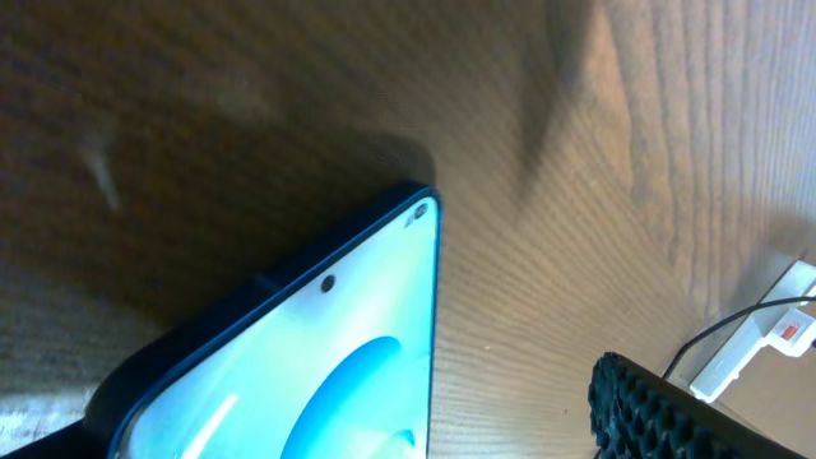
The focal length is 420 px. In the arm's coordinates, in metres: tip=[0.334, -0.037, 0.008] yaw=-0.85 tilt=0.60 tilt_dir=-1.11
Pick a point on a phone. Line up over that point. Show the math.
Phone: at (290, 376)
Going straight down, the gripper lands at: (380, 340)
Offset right in the picture ≈ -0.024 m
Offset up in the picture ≈ 0.008 m, ignoring height (the point only appears below the landing spot because of the viewpoint)
Picture right, in the arm's axes = (cos(yaw), sin(yaw)) = (cos(-0.85), sin(-0.85)) = (0.660, -0.751)
Picture up, in the arm's axes = (-sin(yaw), cos(yaw)) = (0.751, 0.660)
Move = offset right * picture right + offset up * picture up = -0.024 * (0.660, -0.751) + 0.008 * (0.751, 0.660) = (-0.010, 0.023) m
Goal = tip + move = (0.334, -0.037) + (-0.010, 0.023) = (0.324, -0.014) m
Distance to move = sqrt((-0.010)^2 + 0.023^2) = 0.025 m
Lined up before the move (within 0.02 m)? 0.025 >= 0.02, so no
